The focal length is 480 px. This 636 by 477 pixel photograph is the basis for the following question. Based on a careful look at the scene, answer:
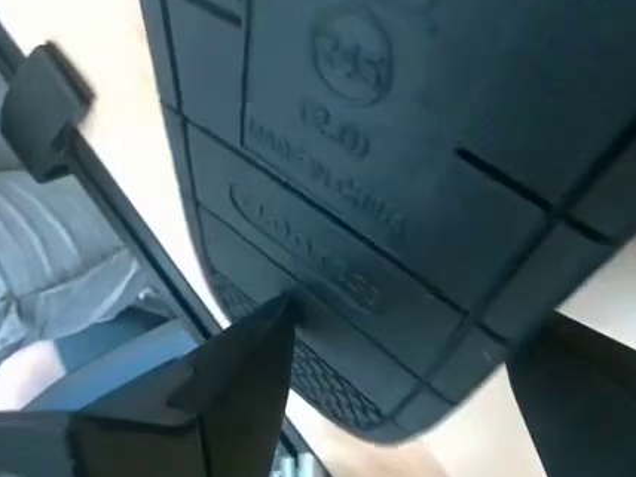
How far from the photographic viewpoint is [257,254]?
10.2 centimetres

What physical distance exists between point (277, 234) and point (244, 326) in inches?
0.72

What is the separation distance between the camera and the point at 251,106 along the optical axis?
0.077 meters

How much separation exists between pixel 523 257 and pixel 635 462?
1.20 inches

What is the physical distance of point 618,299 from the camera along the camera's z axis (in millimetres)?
103

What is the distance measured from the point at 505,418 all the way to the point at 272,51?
0.119 meters

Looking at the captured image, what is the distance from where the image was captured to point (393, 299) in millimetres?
84

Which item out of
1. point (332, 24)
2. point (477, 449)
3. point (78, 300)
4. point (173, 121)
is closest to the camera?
point (332, 24)

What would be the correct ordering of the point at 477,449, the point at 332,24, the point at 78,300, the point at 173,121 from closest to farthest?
the point at 332,24, the point at 173,121, the point at 477,449, the point at 78,300

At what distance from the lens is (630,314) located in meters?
0.103

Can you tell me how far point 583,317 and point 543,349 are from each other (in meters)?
0.035

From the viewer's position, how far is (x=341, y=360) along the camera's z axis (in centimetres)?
10.6

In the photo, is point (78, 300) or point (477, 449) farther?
point (78, 300)

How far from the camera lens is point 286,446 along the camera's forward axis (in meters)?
0.196

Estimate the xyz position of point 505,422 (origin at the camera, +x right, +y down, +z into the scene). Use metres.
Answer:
(0.054, 0.053, 0.136)

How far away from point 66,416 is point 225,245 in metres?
0.071

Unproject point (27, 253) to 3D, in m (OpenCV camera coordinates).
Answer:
(-0.342, 0.017, 0.592)

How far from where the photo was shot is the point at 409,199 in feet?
0.226

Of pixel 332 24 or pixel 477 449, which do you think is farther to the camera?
pixel 477 449

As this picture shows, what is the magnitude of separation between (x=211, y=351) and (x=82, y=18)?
132 mm

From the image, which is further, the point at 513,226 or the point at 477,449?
the point at 477,449

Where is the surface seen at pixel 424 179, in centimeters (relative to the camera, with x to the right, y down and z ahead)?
(1.5, -0.8, 6.5)

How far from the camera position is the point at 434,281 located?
0.075 meters
